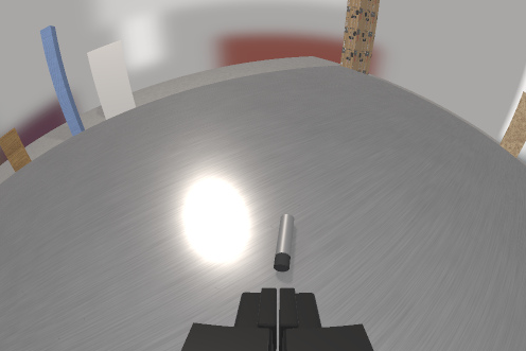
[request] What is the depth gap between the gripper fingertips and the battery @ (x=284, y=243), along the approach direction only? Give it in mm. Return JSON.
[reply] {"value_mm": 71}
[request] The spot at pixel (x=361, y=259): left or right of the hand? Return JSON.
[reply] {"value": "right"}
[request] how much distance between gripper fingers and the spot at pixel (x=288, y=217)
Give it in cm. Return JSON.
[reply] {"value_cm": 9.1}
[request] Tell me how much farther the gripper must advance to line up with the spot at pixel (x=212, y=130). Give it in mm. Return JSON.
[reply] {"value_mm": 225}
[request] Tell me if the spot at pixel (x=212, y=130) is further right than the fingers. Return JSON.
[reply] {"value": false}
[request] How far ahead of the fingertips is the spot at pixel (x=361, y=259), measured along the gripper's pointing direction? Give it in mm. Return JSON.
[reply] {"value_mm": 71}
